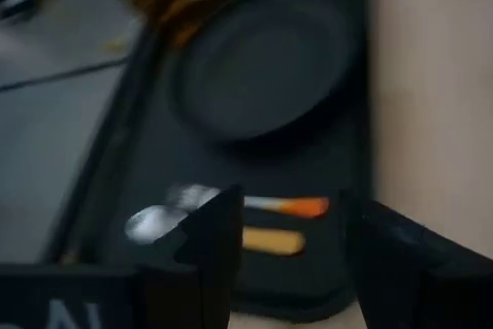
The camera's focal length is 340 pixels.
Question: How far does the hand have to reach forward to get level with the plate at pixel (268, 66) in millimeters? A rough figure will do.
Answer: Approx. 353 mm.

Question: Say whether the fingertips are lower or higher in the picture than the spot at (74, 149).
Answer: In the picture, the fingertips appear lower than the spot at (74, 149).

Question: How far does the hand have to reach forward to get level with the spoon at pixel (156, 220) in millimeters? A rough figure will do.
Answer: Approx. 243 mm.

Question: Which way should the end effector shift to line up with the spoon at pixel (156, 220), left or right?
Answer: For the spoon at pixel (156, 220), it's left.

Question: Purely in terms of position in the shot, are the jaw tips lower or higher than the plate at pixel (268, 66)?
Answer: The jaw tips are lower in the shot.

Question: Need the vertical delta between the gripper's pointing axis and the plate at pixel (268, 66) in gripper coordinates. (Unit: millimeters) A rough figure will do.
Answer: About 4 mm up.

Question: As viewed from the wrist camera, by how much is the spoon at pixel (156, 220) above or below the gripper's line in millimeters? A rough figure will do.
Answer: Nudge it 160 mm down.

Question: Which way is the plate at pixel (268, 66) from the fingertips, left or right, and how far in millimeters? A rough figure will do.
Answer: Just about 7 mm left.

